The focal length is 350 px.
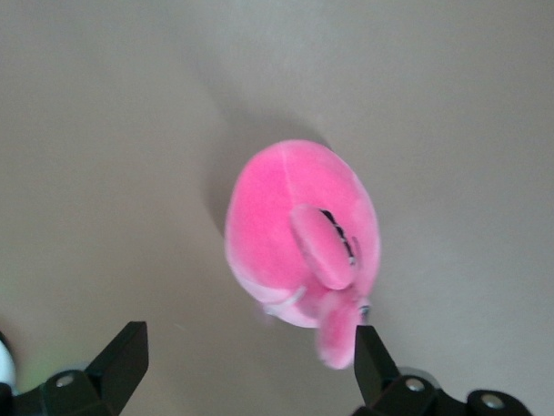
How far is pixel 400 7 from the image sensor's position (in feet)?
1.135

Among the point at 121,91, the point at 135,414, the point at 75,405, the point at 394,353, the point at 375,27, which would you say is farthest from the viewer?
the point at 135,414

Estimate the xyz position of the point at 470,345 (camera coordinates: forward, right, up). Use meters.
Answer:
(0.423, 0.235, -0.167)

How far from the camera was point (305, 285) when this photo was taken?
0.270 m

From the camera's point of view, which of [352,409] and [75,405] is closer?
[75,405]

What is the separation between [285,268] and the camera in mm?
272

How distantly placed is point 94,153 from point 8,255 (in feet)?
0.602

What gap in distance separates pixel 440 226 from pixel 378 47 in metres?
0.201

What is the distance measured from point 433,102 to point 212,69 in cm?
23.2

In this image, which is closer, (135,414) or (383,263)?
(383,263)

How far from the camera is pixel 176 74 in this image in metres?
0.375

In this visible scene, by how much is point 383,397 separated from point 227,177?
0.320m

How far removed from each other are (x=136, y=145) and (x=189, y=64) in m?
0.107

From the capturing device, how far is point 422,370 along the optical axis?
1.428 feet

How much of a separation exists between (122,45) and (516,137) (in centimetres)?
42.4

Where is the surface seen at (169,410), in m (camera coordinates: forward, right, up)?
(0.475, -0.148, -0.278)

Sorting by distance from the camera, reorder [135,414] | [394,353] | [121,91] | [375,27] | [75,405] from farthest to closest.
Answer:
1. [135,414]
2. [394,353]
3. [121,91]
4. [375,27]
5. [75,405]

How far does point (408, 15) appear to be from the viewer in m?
0.347

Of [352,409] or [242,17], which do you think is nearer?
[242,17]

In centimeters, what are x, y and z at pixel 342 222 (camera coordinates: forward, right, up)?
(27.6, 5.1, -1.1)

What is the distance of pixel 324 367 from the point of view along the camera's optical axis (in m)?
0.444

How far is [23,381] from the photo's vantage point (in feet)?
1.581

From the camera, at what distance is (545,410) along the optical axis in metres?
0.436
